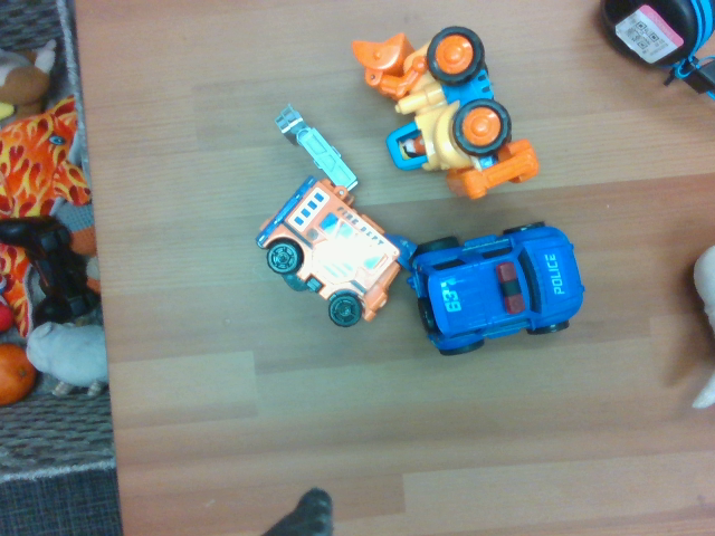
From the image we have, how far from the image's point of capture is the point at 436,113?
1.198 feet

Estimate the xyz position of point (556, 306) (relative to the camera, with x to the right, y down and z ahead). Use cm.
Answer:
(10.2, 2.3, 35.1)

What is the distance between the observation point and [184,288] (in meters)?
0.41

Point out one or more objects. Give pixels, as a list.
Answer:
- basket (55, 475)
- stuffed toy (706, 278)

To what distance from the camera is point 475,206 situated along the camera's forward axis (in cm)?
41.0

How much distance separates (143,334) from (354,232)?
0.470 feet

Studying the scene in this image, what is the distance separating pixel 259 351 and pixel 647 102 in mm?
277

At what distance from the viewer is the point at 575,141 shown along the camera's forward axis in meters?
0.41

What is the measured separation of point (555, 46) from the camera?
411 mm

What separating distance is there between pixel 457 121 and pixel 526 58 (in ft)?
0.31

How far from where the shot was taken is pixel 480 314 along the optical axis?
35.1 cm

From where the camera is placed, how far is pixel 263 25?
407mm

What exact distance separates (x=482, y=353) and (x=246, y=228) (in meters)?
0.16

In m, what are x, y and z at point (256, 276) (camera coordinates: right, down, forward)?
(-0.062, 0.009, 0.407)

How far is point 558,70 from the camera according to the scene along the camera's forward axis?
0.41 m
